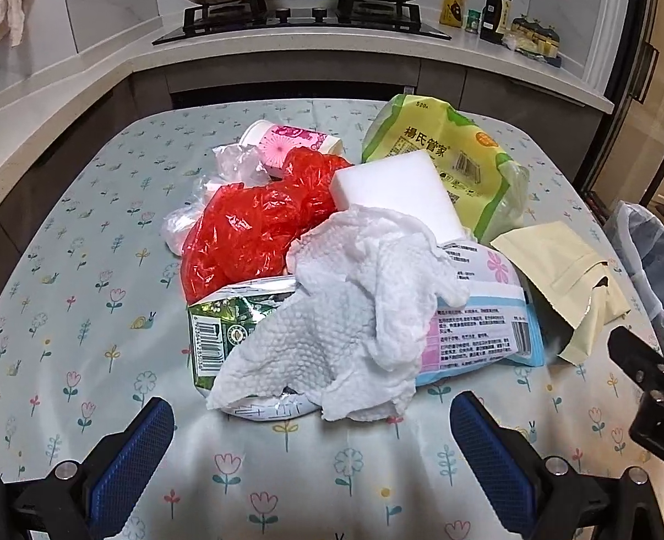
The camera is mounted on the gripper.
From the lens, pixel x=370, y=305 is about 161 millimetres away.
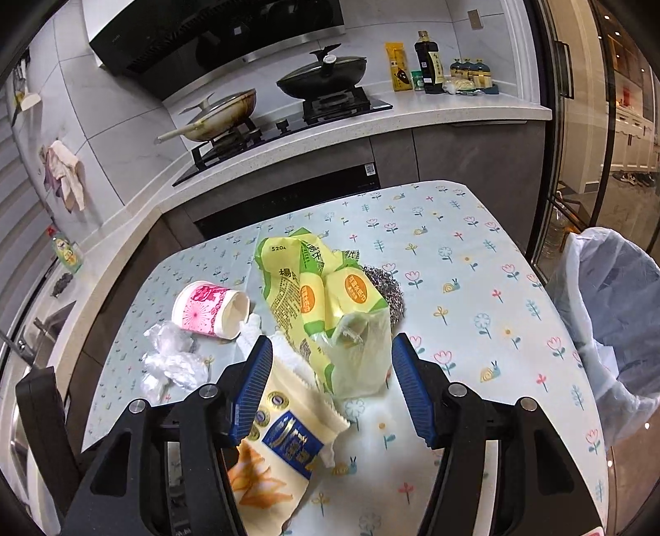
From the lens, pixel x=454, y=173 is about 664 millimetres away.
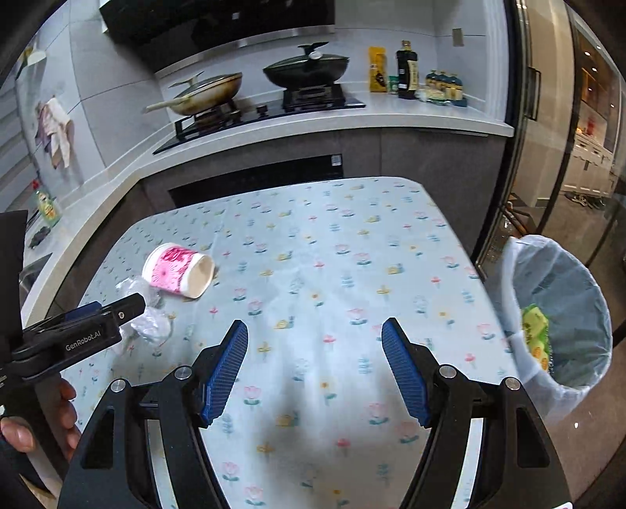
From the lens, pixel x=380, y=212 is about 343 millimetres away.
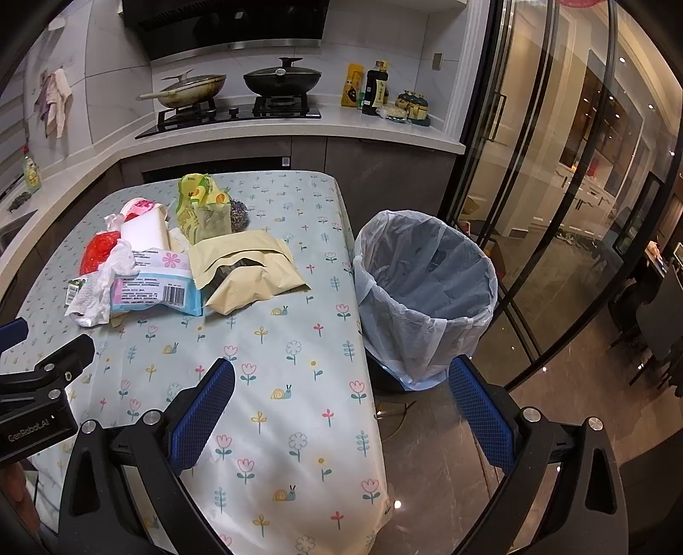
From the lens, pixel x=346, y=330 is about 286 millimetres away.
